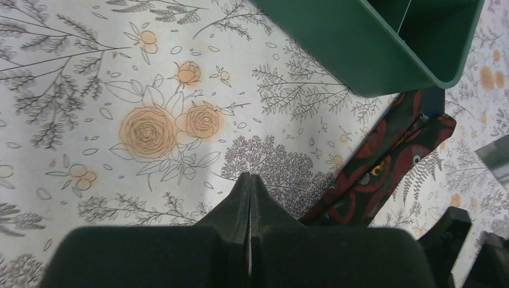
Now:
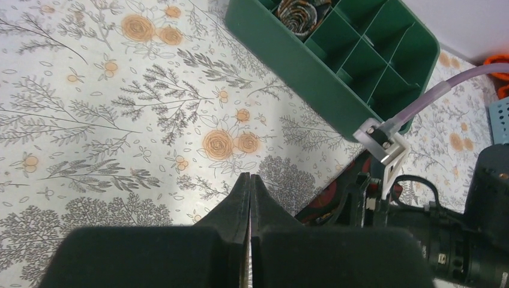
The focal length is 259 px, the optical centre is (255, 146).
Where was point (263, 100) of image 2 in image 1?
[223, 42]
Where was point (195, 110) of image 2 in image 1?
[95, 74]
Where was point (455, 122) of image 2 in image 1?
[488, 50]
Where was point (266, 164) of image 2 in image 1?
[237, 152]
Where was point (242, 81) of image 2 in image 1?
[180, 10]
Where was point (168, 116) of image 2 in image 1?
[38, 91]
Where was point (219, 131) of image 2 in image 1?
[148, 107]
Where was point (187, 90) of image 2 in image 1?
[72, 36]
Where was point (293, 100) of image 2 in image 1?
[273, 37]
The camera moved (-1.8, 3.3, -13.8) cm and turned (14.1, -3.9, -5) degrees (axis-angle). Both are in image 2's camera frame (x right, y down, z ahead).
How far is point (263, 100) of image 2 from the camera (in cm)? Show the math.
In image 1: (223, 42)
Lens distortion: small
Corrected for the turn = (223, 42) rotated by (-14.1, 3.9, 5) degrees = (248, 109)
Disparity in x = 248 - 263 = -15 px
Pixels from centre = 248 - 255 = -7 px
Depth = (focal length × move right - pixels from centre × move ahead) / disparity = (259 × (-1.8) - (-7) × (-13.8)) / (-15) = (-466.2 - 96.6) / (-15) = -562.8 / (-15) = 37.5 cm
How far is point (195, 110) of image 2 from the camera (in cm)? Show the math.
In image 1: (95, 74)
Lens distortion: small
Corrected for the turn = (95, 74) rotated by (-14.1, 3.9, 5) degrees = (128, 129)
Disparity in x = 128 - 195 = -67 px
Pixels from centre = 128 - 255 = -127 px
Depth = (focal length × move right - pixels from centre × move ahead) / disparity = (259 × (-1.8) - (-127) × (-13.8)) / (-67) = (-466.2 - 1752.6) / (-67) = -2218.8 / (-67) = 33.1 cm
